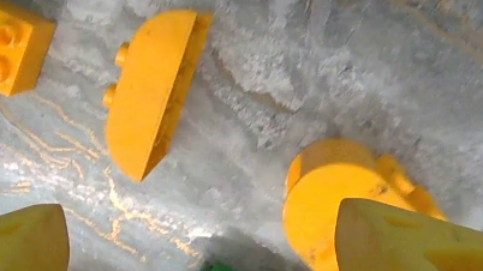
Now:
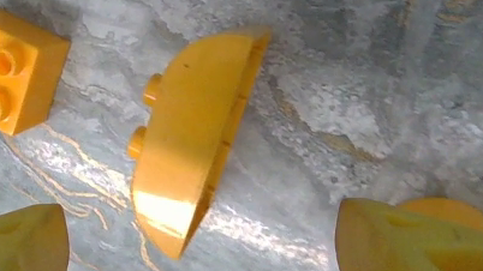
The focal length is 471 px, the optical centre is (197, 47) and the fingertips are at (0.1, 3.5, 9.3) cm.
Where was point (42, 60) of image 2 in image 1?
[35, 36]
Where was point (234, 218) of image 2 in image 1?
[185, 162]
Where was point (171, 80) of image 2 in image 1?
[136, 46]
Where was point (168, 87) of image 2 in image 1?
[134, 52]
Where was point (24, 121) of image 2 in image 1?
[19, 85]
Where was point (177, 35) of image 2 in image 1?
[141, 18]
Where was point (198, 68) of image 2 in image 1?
[157, 37]
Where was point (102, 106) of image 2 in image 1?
[81, 75]
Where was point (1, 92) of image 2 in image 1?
[2, 60]
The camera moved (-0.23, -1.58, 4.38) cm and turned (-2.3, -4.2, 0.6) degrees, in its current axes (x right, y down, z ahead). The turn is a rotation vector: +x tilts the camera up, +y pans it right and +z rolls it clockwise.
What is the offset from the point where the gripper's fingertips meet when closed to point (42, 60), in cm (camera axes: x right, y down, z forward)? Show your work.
In image 1: (35, 36)
Lens distortion: small
With the camera's turn undone = (35, 36) rotated by (2.3, 4.2, -0.6) degrees = (72, 19)
Parallax in y = 19 - 60 = -41 px
Pixels from centre = 19 - 47 = -28 px
Depth = (focal length * move down - pixels from centre * move ahead) / parallax = (471 * (-1.58) - (-28) * 4.38) / (-41) = (-744.18 - (-122.64)) / (-41) = -621.54 / (-41) = 15.2 cm
Right of the camera = (x - centre x) * depth / focal length = (42 - 197) * 15.2 / 471 = -5.0 cm
Down from the camera = (y - centre y) * depth / focal length = (60 - 47) * 15.2 / 471 = 0.4 cm
From the fingertips = (right, down, depth) - fingertips = (-5.0, 0.4, 15.2) - (0.1, 3.5, 9.3) = (-5.1, -3.1, 5.9) cm
Between the fingers? no
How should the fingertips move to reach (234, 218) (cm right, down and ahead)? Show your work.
In image 1: (185, 162)
Lens distortion: small
With the camera's turn undone = (185, 162) rotated by (2.3, 4.2, -0.6) degrees = (221, 142)
Parallax in y = 142 - 218 = -76 px
Pixels from centre = 142 - 47 = 95 px
Depth = (focal length * move down - pixels from centre * move ahead) / parallax = (471 * (-1.58) - 95 * 4.38) / (-76) = (-744.18 - 416.1) / (-76) = -1160.28 / (-76) = 15.3 cm
Right of the camera = (x - centre x) * depth / focal length = (234 - 197) * 15.3 / 471 = 1.2 cm
Down from the camera = (y - centre y) * depth / focal length = (218 - 47) * 15.3 / 471 = 5.6 cm
From the fingertips = (right, down, depth) - fingertips = (1.2, 5.6, 15.3) - (0.1, 3.5, 9.3) = (1.1, 2.1, 6.0) cm
Between the fingers? no
